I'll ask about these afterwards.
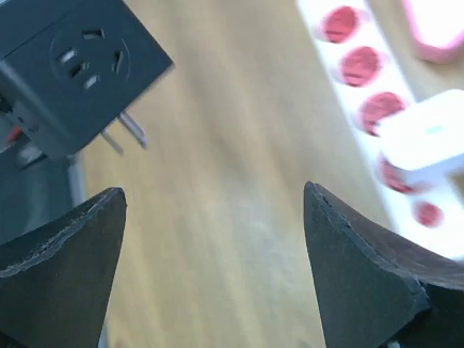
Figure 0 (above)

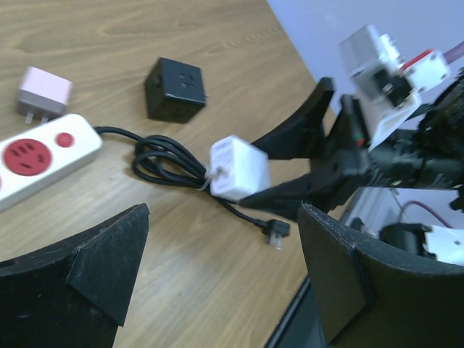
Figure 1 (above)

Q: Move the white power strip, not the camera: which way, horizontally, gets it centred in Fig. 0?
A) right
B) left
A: B) left
